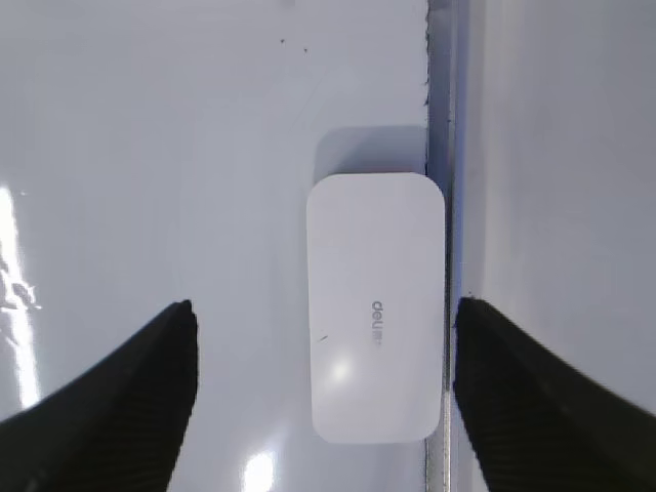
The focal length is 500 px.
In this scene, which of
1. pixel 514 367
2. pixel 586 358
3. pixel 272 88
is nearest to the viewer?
pixel 514 367

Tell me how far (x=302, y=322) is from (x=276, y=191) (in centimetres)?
7.0

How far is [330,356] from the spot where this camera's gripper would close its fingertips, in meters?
0.118

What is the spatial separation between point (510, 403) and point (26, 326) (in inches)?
9.97

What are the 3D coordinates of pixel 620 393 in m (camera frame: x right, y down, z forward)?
(0.160, 0.092, 0.280)

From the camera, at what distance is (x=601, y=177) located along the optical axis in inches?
9.99

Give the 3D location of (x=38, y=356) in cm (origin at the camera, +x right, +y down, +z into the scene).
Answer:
(-15.1, 6.7, 26.3)

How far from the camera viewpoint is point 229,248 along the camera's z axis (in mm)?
252

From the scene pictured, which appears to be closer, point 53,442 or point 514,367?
point 53,442

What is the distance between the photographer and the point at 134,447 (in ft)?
0.276

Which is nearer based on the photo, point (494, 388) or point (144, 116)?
point (494, 388)

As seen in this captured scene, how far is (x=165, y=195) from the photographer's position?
0.804 feet

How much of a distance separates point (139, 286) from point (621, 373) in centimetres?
26.2

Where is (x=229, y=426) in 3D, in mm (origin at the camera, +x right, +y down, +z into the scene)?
(-55, 108, 273)

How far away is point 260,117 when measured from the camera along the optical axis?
0.777ft

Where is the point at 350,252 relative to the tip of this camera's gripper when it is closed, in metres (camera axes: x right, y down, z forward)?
(0.010, -0.014, 0.102)

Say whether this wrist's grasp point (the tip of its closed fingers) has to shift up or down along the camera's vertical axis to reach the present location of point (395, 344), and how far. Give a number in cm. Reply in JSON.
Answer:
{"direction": "down", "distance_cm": 2.9}

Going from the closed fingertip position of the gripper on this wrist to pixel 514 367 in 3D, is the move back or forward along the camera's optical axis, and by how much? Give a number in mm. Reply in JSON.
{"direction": "back", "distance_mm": 33}

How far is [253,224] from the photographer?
0.817 ft

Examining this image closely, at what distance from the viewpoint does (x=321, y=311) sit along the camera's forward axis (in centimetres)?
22.8

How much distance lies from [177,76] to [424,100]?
115 millimetres

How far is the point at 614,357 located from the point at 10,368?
0.321 meters

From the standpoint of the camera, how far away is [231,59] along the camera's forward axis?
0.231 metres

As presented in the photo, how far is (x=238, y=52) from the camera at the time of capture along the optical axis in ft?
0.755

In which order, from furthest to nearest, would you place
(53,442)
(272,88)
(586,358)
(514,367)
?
(586,358)
(272,88)
(514,367)
(53,442)

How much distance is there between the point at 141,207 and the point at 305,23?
11.7 cm

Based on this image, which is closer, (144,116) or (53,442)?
(53,442)
